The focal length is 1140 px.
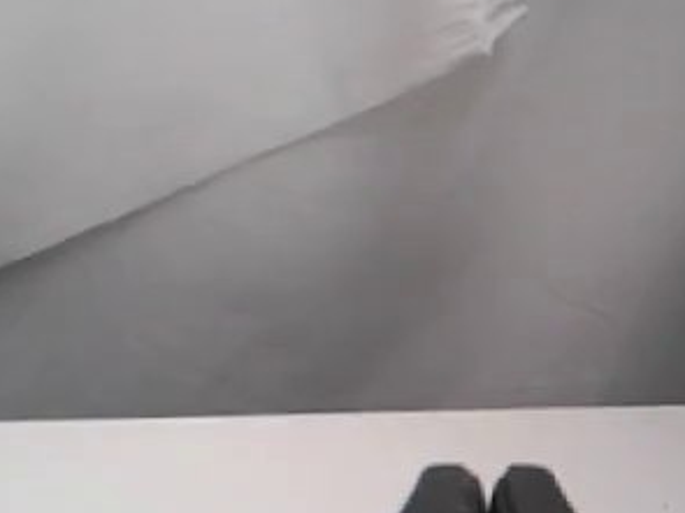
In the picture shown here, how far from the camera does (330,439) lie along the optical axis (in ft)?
2.387

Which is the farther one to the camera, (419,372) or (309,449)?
(419,372)

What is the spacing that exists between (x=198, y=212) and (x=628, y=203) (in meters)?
0.349

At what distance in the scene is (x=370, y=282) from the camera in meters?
0.960

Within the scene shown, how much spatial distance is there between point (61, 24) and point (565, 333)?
468 mm

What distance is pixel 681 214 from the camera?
916 millimetres

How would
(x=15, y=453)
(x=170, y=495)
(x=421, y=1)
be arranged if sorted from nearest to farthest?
1. (x=170, y=495)
2. (x=15, y=453)
3. (x=421, y=1)

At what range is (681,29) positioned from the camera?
0.865m

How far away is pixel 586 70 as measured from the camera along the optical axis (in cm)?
88.1

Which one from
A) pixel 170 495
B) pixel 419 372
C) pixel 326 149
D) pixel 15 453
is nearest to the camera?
pixel 170 495

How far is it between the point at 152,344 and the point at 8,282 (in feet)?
0.408

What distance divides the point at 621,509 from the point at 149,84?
497 millimetres

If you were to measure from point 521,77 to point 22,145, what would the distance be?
1.290ft

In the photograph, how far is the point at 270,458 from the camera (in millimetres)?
710

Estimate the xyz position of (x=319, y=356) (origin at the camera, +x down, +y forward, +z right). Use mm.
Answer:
(86, 988, -20)

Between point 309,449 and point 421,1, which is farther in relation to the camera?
point 421,1

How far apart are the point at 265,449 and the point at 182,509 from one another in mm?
79

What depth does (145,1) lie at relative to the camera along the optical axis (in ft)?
2.905

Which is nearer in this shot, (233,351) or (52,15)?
(52,15)

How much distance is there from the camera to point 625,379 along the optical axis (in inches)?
38.22

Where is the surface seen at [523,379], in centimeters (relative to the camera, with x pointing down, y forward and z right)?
(10.7, 98.1, 15.7)

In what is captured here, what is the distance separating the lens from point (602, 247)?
931 mm

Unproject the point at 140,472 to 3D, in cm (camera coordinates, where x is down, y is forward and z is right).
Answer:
(12.9, 70.1, -12.0)
